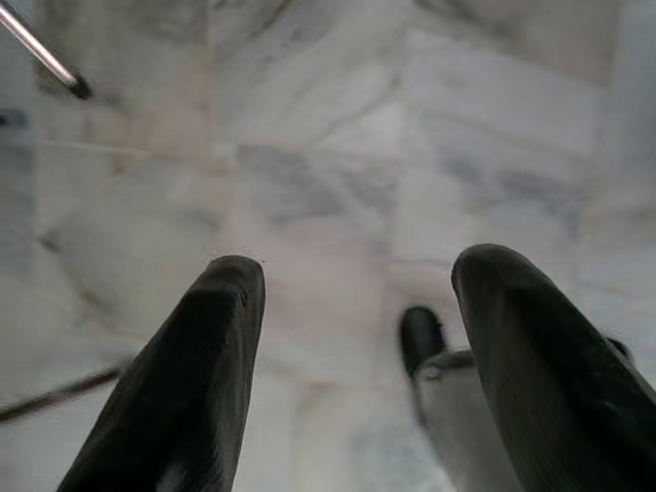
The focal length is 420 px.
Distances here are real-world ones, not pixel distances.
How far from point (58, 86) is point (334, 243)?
1.969 ft

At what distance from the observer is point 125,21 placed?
29.91 inches

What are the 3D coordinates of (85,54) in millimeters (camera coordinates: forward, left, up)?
(765, 457, 353)

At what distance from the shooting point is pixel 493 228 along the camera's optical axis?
2.024 ft

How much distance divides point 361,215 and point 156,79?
435 millimetres

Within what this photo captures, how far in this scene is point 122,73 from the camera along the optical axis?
74.7cm

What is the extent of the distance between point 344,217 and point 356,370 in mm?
227

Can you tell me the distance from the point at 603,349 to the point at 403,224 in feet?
1.858

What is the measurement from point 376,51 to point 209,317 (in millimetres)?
652

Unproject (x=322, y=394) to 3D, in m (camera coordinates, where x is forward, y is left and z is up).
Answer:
(0.621, 0.016, -0.219)

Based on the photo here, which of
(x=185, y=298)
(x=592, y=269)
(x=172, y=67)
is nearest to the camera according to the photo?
(x=185, y=298)

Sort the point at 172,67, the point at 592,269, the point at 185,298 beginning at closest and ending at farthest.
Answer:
the point at 185,298
the point at 592,269
the point at 172,67

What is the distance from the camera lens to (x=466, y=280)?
3.76 inches

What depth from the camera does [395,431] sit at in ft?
2.008

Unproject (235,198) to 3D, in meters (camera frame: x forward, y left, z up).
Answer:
(0.645, 0.151, 0.074)

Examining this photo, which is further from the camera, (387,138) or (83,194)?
(83,194)

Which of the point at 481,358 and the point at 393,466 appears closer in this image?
the point at 481,358

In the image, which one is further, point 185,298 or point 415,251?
point 415,251

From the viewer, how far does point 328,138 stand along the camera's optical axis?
63.5 centimetres

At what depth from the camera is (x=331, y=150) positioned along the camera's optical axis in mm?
634

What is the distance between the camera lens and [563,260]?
2.004 ft

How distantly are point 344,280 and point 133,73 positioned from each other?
0.529 metres

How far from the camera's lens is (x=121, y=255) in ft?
2.404
